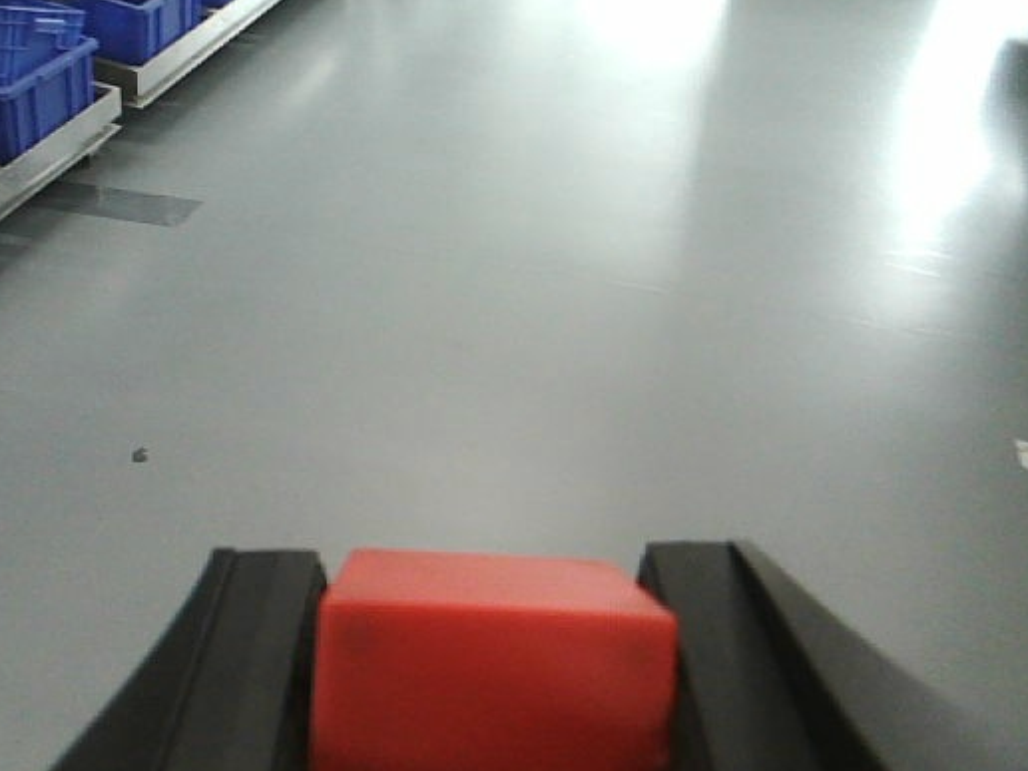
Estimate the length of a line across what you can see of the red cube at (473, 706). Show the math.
Physical size ≈ 3.5 cm
Endpoints: (313, 700), (669, 714)
Size in the image = sqrt((669 - 313)^2 + (714 - 700)^2) = 356 px
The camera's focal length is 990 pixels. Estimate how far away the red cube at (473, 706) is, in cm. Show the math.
Distance from the camera = focal length * physical size / size in the image = 990 * 3.5 / 356 = 9.7 cm
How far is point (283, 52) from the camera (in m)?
3.005
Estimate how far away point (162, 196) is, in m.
2.298
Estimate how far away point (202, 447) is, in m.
1.621
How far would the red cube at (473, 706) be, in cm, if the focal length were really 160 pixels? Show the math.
Distance from the camera = focal length * physical size / size in the image = 160 * 3.5 / 356 = 1.6 cm
